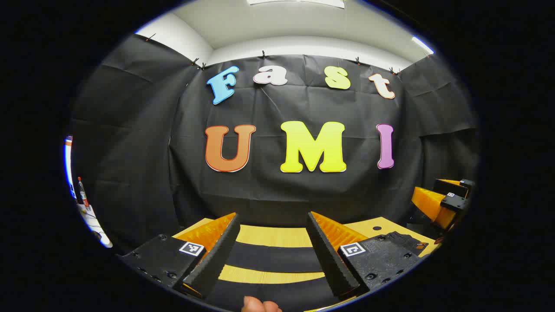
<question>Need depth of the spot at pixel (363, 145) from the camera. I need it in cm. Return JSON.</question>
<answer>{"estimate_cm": 65.6}</answer>
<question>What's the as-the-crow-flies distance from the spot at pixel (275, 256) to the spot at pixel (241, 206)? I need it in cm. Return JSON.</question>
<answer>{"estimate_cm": 40.6}</answer>
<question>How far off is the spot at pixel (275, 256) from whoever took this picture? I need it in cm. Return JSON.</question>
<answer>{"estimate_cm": 34.6}</answer>
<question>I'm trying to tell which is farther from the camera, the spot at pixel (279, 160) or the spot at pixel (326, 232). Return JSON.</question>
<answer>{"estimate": "spot at pixel (279, 160)"}</answer>
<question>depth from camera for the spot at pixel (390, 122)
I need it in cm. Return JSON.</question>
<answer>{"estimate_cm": 59.8}</answer>
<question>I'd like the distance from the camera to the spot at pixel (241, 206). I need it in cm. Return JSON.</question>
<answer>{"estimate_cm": 70.0}</answer>
